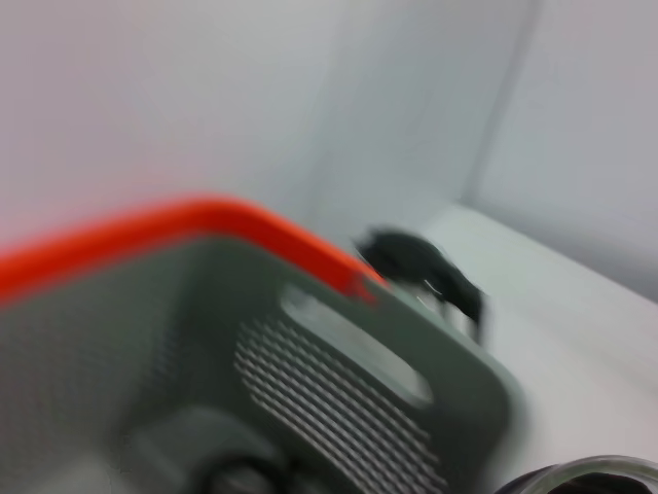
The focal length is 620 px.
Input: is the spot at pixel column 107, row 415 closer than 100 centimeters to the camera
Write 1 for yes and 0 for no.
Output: 1
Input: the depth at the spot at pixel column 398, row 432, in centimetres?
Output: 41.4 centimeters
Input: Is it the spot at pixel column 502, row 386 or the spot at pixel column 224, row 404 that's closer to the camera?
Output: the spot at pixel column 502, row 386
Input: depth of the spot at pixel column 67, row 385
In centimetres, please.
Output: 40.8 centimeters
